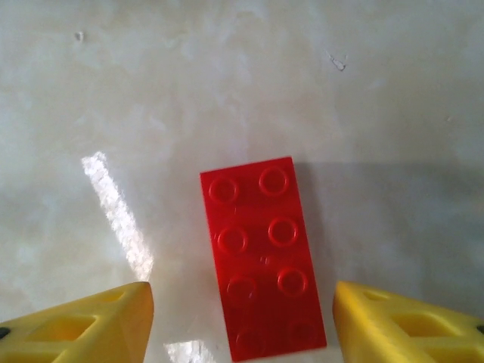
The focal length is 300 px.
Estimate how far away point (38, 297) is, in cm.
11.6
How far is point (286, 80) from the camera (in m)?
0.12
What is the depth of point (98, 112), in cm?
12.0
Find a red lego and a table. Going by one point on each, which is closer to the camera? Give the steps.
Red lego: pixel (263, 257), depth ≈ 9.4 cm
Table: pixel (113, 91), depth ≈ 12.0 cm
Compare the depths: 9.4 < 12.0
Answer: red lego
